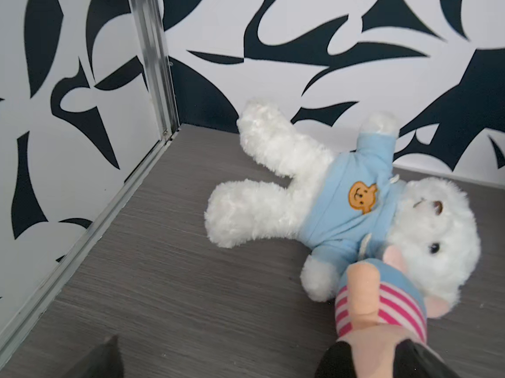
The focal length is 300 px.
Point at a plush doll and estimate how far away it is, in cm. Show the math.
Location: (345, 202)
Edges: (211, 195), (474, 218)
Span in the image = √((474 - 211)² + (218 - 195)²) = 264 px
True span ≈ 27.7 cm
Distance = focal length · true span / span in the image = 300 · 27.7 / 264 = 31.5 cm
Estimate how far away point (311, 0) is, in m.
0.405
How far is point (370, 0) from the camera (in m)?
0.390
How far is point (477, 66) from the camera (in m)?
0.411
